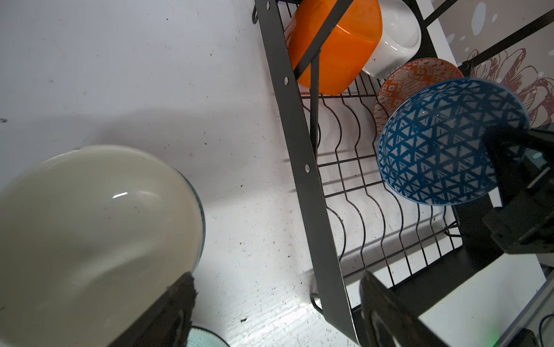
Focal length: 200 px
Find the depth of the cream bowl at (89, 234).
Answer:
6.2 inches
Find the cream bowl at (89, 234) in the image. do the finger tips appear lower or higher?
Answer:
lower
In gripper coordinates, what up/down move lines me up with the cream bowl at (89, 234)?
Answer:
1.0 inches down
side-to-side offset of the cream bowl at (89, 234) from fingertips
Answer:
5.8 inches to the left
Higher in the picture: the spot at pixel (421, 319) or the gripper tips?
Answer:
the gripper tips
